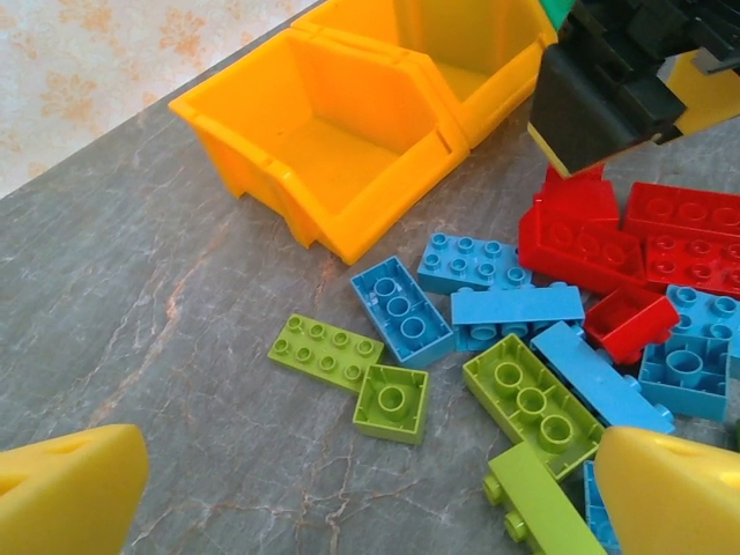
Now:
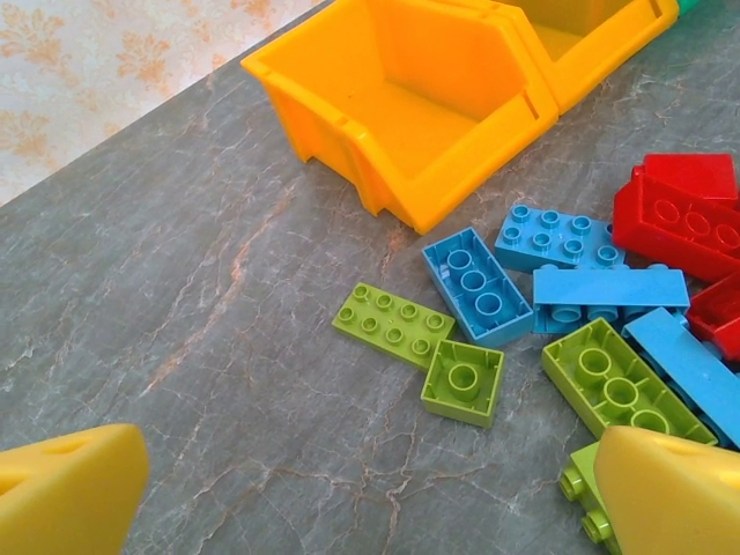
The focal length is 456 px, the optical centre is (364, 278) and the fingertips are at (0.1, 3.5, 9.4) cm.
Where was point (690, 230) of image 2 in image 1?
[583, 250]
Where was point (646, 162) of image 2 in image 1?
[543, 190]
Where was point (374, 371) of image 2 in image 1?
[310, 399]
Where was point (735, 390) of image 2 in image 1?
[624, 391]
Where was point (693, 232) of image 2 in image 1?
[585, 252]
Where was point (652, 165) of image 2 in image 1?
[548, 193]
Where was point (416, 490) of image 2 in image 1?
[354, 512]
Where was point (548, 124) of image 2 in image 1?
[461, 157]
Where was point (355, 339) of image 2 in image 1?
[290, 369]
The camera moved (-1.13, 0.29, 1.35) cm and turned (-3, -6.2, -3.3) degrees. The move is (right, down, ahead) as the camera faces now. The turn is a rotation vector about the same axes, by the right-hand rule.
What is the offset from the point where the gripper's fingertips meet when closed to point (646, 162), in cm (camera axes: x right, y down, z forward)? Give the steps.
Match in image 1: (543, 190)
Lens distortion: small
Corrected for the turn = (543, 190) rotated by (3, 6.2, 3.3) degrees = (611, 172)
Disparity in x = 611 - 646 = -35 px
Pixels from centre = 611 - 364 = 247 px
Depth = (focal length × move right - pixels from centre × move ahead) / disparity = (456 × (-1.13) - 247 × 1.35) / (-35) = (-515.28 - 333.45) / (-35) = -848.73 / (-35) = 24.2 cm
Right of the camera ≈ 15.2 cm
Down from the camera ≈ -6.2 cm
From the fingertips = (right, down, depth) - fingertips = (15.2, -6.2, 24.2) - (0.1, 3.5, 9.4) = (15.1, -9.7, 14.8) cm
Is that point where the fingertips would close? no
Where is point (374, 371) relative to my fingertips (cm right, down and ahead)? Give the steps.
Match in image 1: (310, 399)
Lens distortion: small
Corrected for the turn = (310, 399) rotated by (3, 6.2, 3.3) degrees = (354, 371)
Disparity in x = 354 - 374 = -20 px
Pixels from centre = 354 - 364 = -10 px
Depth = (focal length × move right - pixels from centre × move ahead) / disparity = (456 × (-1.13) - (-10) × 1.35) / (-20) = (-515.28 - (-13.5)) / (-20) = -501.78 / (-20) = 25.1 cm
Right of the camera = (x - centre x) × depth / focal length = (374 - 364) × 25.1 / 456 = 0.6 cm
Down from the camera = (y - centre y) × depth / focal length = (371 - 278) × 25.1 / 456 = 5.1 cm
From the fingertips = (right, down, depth) - fingertips = (0.6, 5.1, 25.1) - (0.1, 3.5, 9.4) = (0.5, 1.6, 15.7) cm
Is that point where the fingertips would close? no
